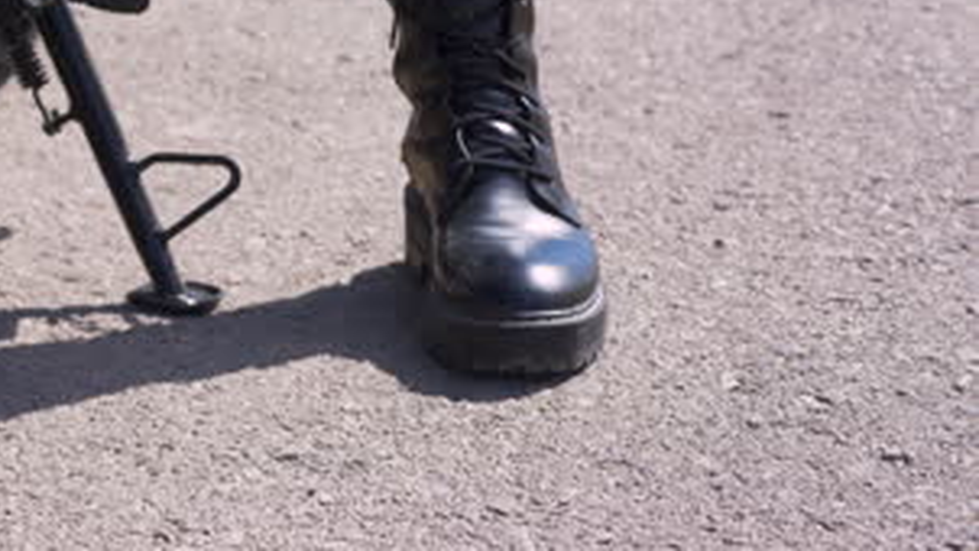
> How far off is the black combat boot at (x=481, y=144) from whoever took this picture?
About 1.78 meters
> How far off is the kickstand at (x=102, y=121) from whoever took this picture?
About 1.74 meters
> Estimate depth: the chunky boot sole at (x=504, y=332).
About 1.70 meters
